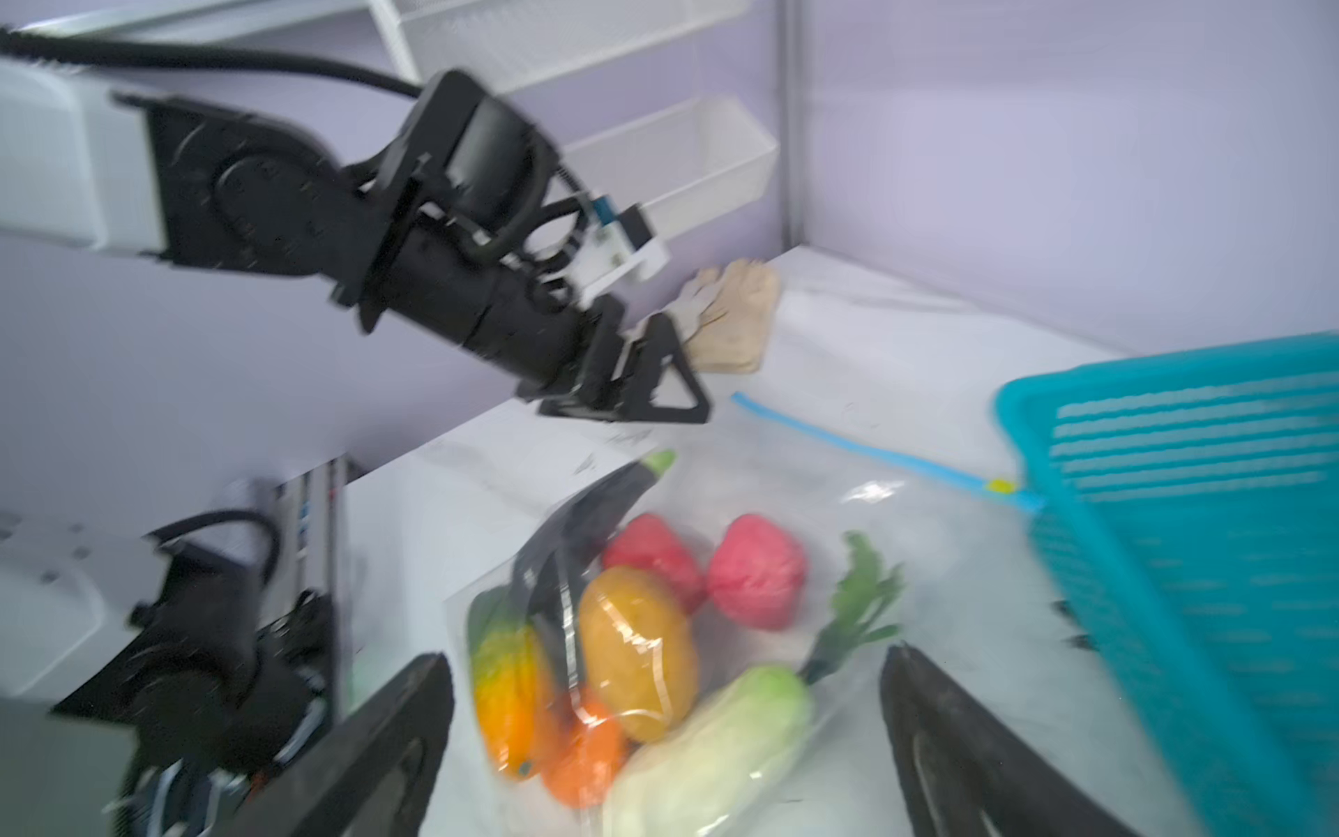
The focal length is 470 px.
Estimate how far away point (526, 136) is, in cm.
23.5
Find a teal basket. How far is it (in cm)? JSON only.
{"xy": [1194, 508], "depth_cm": 31.9}
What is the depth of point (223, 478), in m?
0.535
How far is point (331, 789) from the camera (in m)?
0.063
